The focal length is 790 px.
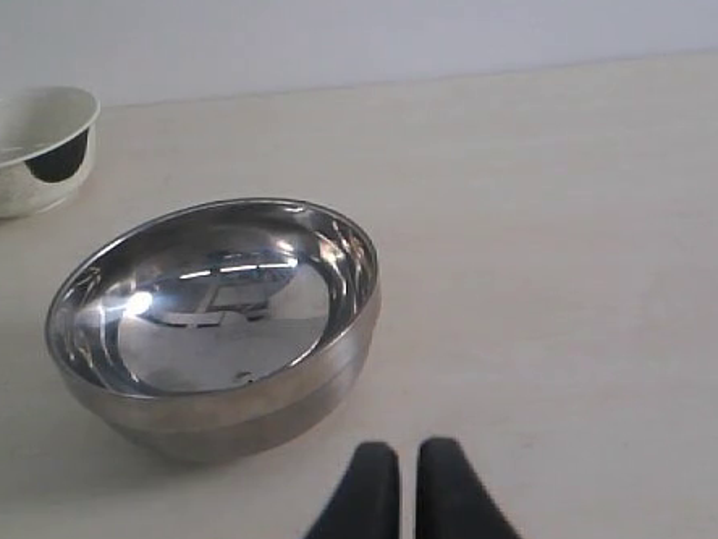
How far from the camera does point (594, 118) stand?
0.571 metres

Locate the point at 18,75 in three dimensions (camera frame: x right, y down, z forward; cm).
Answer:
(-27.5, -15.7, 67.5)

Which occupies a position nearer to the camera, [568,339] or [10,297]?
[568,339]

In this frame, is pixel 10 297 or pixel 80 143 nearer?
pixel 10 297

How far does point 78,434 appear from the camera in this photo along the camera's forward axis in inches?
14.75

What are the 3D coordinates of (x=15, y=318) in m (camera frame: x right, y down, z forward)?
(-0.188, 0.027, 0.455)

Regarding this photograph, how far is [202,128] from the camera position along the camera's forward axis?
0.632 meters

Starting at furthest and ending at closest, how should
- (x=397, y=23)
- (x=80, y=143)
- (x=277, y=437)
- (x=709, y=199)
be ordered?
(x=397, y=23), (x=80, y=143), (x=709, y=199), (x=277, y=437)

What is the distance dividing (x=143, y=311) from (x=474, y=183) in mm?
240

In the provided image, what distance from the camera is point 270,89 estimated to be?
26.63 inches

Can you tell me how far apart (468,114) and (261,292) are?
29.2 cm

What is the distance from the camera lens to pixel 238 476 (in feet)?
1.121

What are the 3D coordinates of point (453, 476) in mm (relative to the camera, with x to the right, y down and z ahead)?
(12, 27, 102)

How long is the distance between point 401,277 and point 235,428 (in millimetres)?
167

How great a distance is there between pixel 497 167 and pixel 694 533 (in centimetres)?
29.4

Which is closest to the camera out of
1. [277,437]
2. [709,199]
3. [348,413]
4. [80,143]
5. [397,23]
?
[277,437]

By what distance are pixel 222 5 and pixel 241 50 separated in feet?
0.124

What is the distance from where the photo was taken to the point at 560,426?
1.117 feet

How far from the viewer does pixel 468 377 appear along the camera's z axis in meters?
0.371

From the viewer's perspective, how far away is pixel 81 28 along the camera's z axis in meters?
0.648

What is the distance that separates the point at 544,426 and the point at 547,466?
0.073 ft

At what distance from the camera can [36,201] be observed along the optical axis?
54.1 centimetres

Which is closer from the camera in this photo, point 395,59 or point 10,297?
point 10,297
